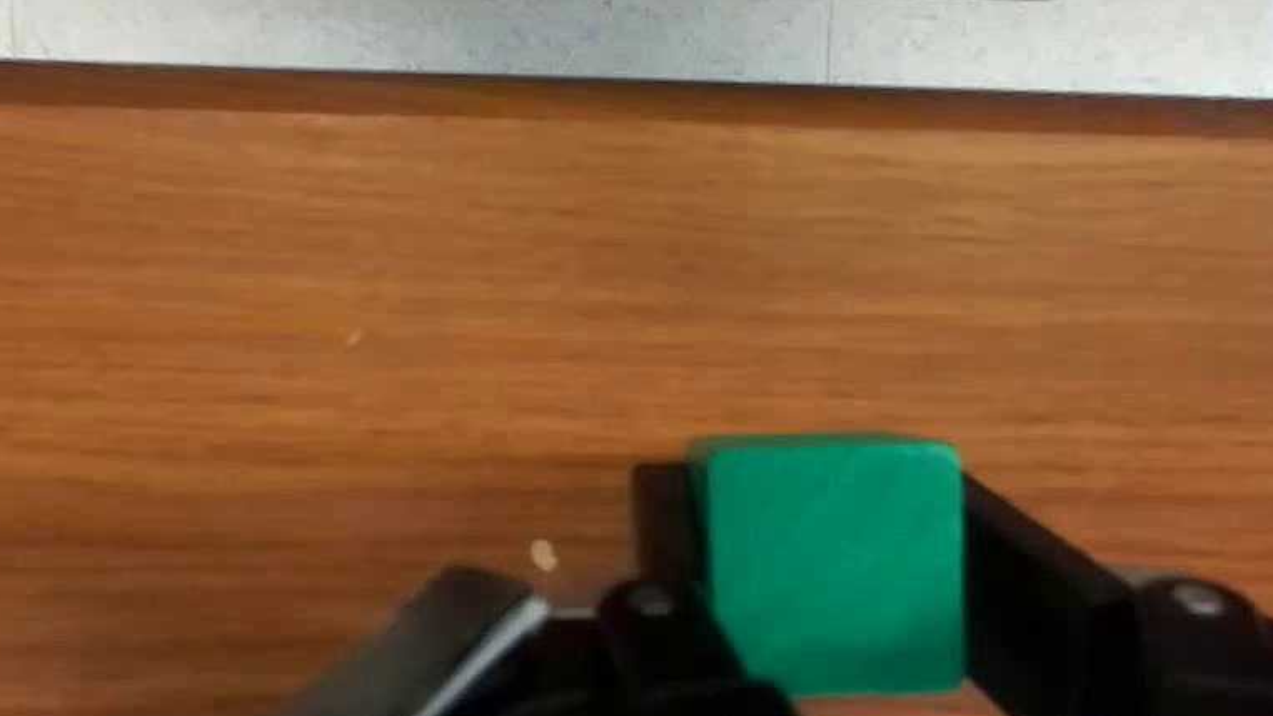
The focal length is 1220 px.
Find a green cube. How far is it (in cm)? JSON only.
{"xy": [833, 509], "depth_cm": 14.2}
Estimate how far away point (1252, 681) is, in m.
0.103
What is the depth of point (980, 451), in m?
0.212
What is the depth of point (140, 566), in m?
0.204
